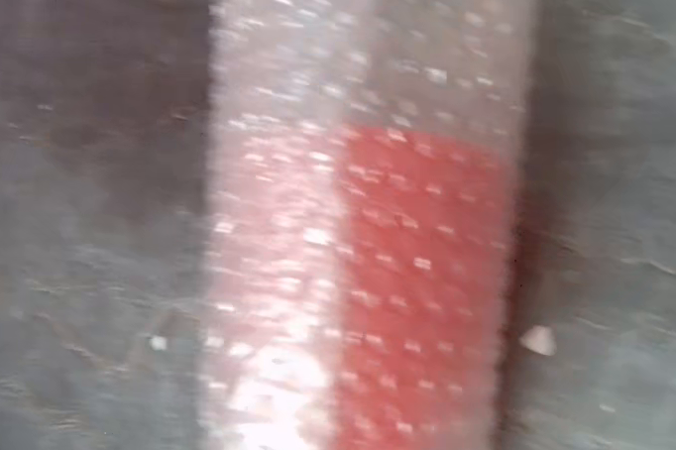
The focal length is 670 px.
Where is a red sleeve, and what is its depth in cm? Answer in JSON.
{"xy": [376, 248], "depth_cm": 17.6}
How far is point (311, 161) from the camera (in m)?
0.18
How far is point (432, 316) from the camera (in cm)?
18.1
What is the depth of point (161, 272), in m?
0.33
